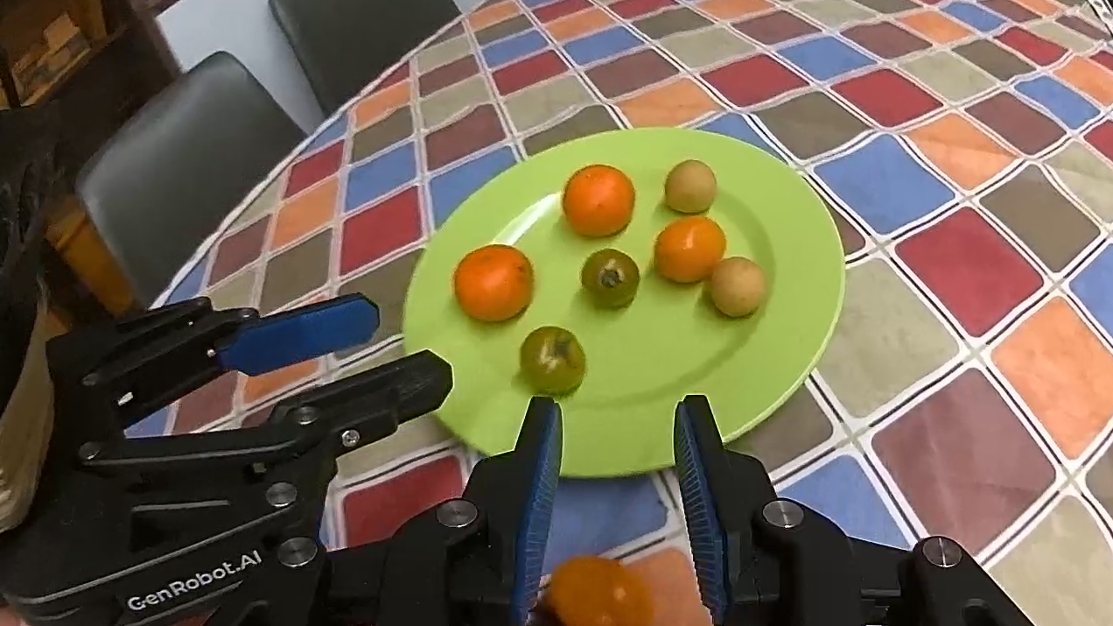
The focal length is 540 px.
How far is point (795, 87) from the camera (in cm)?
37.9
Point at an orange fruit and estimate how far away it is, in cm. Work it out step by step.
Position in the image: (494, 273)
Opposite edges: (453, 283), (532, 283)
Span in pixels = 532 - 453 = 79 px
True span: about 3.9 cm
Depth = focal length * true span / span in pixels = 540 * 3.9 / 79 = 26.7 cm
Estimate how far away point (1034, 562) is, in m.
0.138
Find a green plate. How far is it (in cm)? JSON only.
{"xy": [664, 348], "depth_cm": 24.1}
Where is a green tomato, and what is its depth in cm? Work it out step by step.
Position in the image: (553, 360)
Opposite edges: (520, 360), (585, 360)
Span in pixels = 585 - 520 = 65 px
True span: about 2.8 cm
Depth = focal length * true span / span in pixels = 540 * 2.8 / 65 = 23.3 cm
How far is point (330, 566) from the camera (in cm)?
6.7
